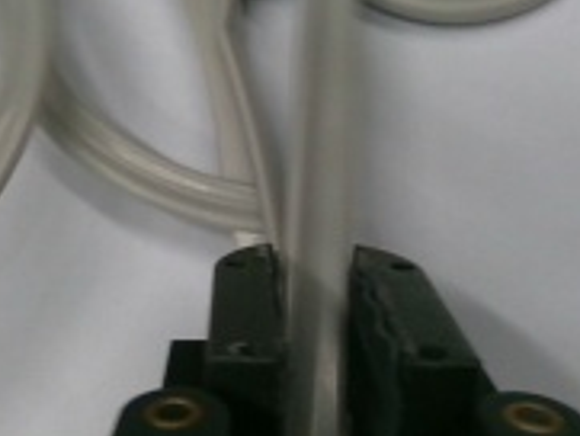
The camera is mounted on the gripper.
Operator: Need depth of the surface at 113,290 from the camera.
(1) 13 cm
(2) 21 cm
(3) 32 cm
(4) 8 cm
Robot: 1
Operator: What's the distance between the surface at 376,17 and the surface at 113,290?
(1) 4 cm
(2) 8 cm
Robot: 2
Operator: What's the distance to the surface at 33,290 from the camera position?
(1) 13 cm
(2) 6 cm
Robot: 1
Operator: What's the distance to the surface at 437,72 from the camera position?
(1) 43 cm
(2) 25 cm
(3) 15 cm
Robot: 3
Operator: Check which of the surface at 104,43 and the surface at 398,280 is farther from the camera.
(1) the surface at 398,280
(2) the surface at 104,43
Robot: 2
Operator: The surface at 376,17 is how far from the camera?
(1) 15 cm
(2) 29 cm
Robot: 1
Operator: For this image, is the surface at 571,43 less than 8 cm away from the camera?
(1) Yes
(2) No
Robot: 2
